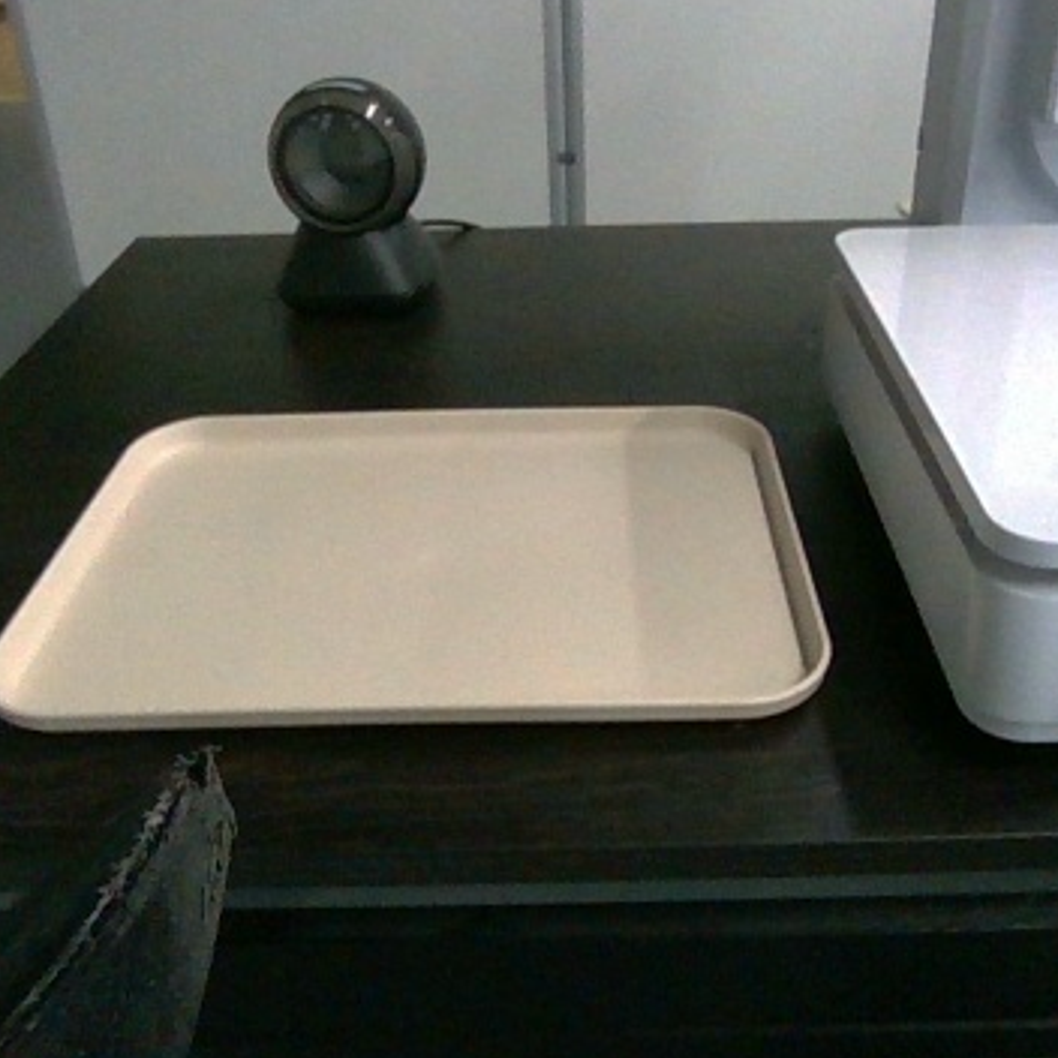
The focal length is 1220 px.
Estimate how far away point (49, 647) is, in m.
0.456
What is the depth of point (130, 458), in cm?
55.8
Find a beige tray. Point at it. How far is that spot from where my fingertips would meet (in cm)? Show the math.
Where the fingertips would meet: at (703, 775), depth ~ 10.0 cm
Beige tray: at (434, 566), depth ~ 49.4 cm
Forward = object depth - fingertip depth = 49.4 - 10.0 = 39.4 cm
Right of the fingertips ~ -7.5 cm
Down from the fingertips ~ 0.4 cm
Distance = sqrt(forward**2 + right**2 + down**2) = sqrt(39.4**2 + (-7.5)**2 + 0.4**2) = 40.1 cm
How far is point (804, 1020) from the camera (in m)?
0.391
